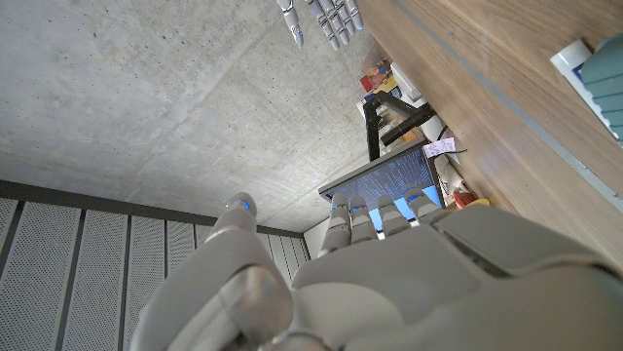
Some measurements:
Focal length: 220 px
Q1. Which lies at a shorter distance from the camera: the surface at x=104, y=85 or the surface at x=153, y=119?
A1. The surface at x=104, y=85.

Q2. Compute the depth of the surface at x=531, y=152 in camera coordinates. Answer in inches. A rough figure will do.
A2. Approx. 12 inches.

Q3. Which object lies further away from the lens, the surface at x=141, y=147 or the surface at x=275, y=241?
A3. The surface at x=275, y=241.

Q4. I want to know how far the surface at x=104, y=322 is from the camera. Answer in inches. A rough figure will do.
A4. Approx. 38 inches.

